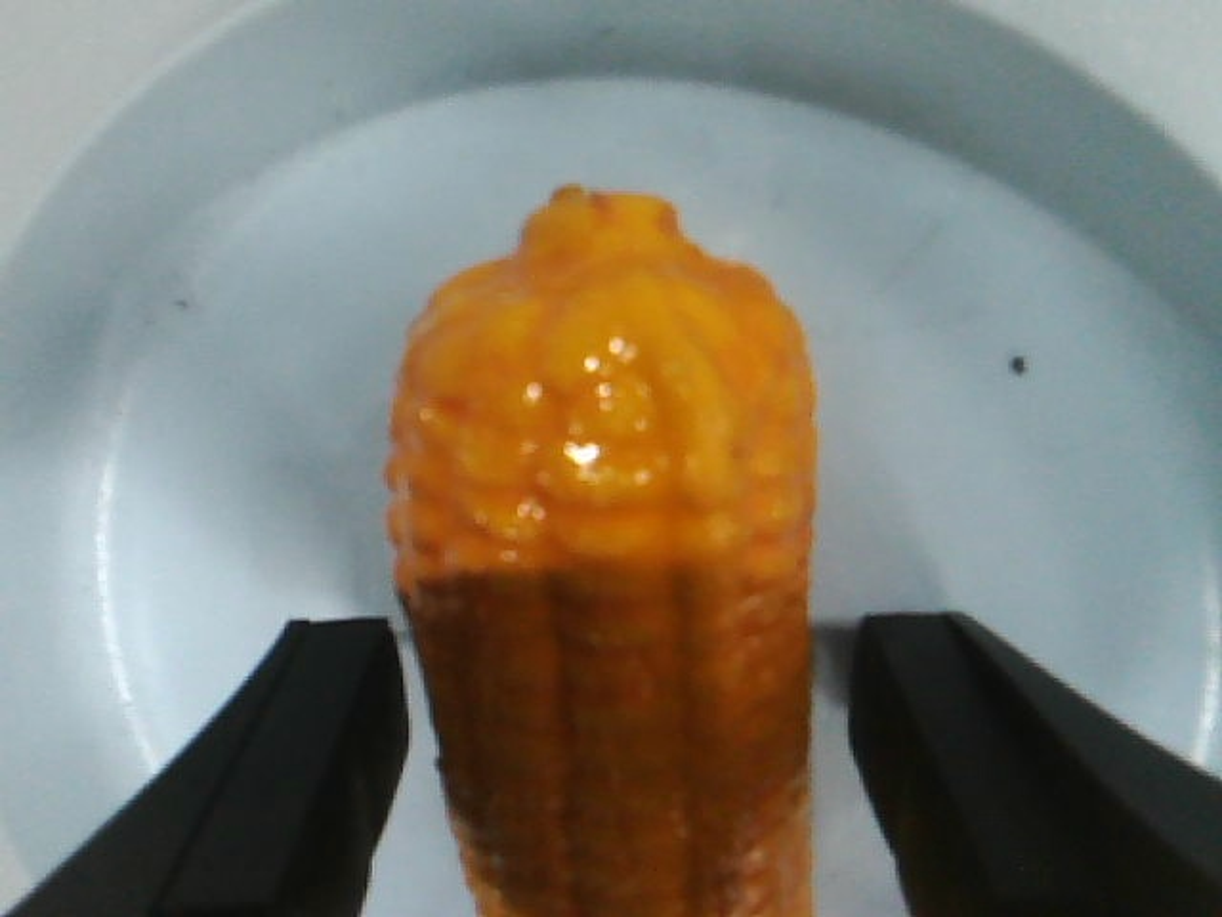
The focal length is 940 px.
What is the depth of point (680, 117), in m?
0.113
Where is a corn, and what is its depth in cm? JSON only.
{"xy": [602, 572], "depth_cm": 9.1}
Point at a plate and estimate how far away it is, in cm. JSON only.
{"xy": [210, 419], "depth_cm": 13.5}
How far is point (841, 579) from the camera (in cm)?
12.5
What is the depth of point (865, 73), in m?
0.107
